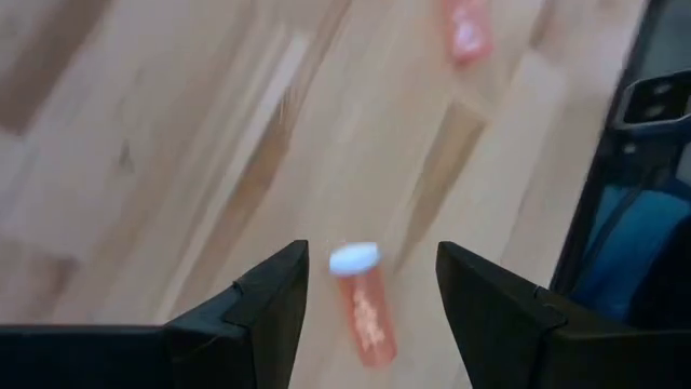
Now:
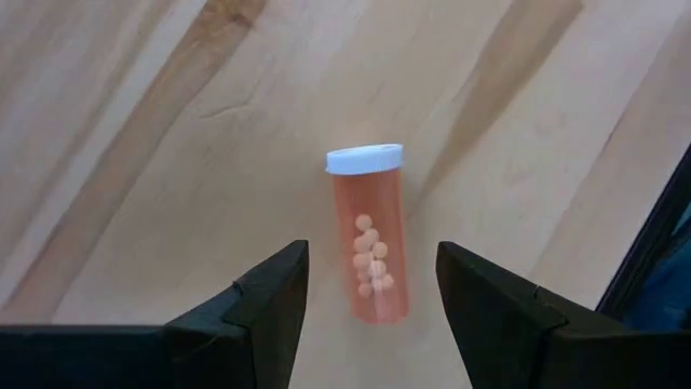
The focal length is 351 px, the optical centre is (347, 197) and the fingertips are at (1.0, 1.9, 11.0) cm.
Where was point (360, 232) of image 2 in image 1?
[357, 304]
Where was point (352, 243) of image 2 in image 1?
[352, 313]
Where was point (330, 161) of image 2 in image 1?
[332, 261]
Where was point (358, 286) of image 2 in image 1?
[361, 342]
